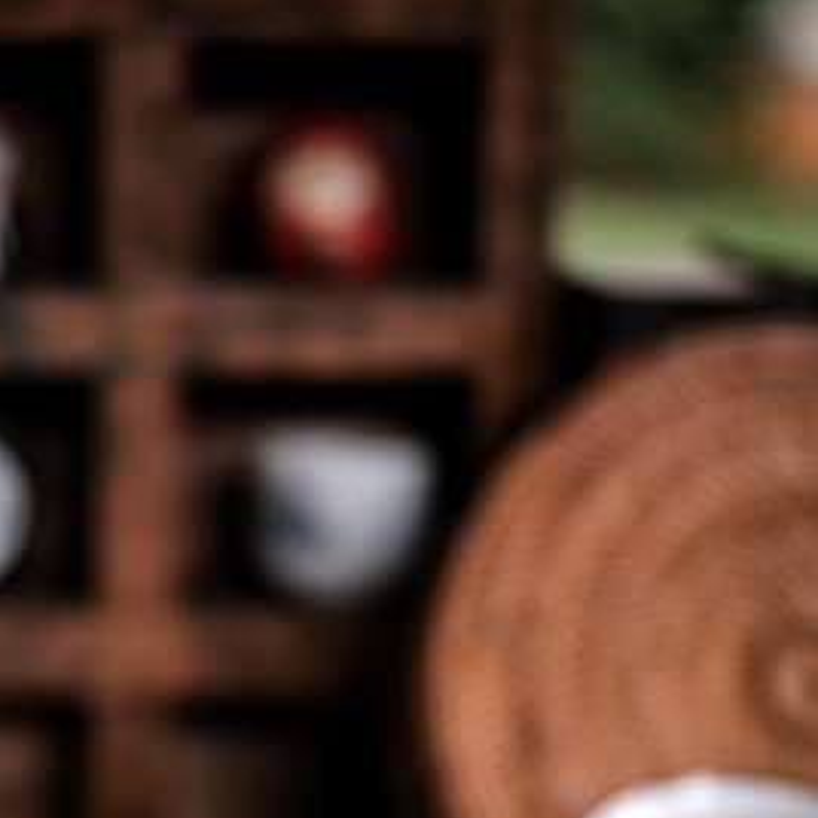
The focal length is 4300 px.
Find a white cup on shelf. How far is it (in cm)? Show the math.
Location: (340, 508)
Edge pixels: (267, 581), (413, 431)
Size in the image = √((413 − 267)² + (581 − 431)²) = 209 px
Real size ≈ 6.7 cm
Distance from the camera = focal length × real size / size in the image = 4300 × 6.7 / 209 = 137.8 cm
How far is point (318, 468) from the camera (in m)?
1.356
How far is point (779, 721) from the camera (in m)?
1.345
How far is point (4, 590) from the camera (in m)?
1.439
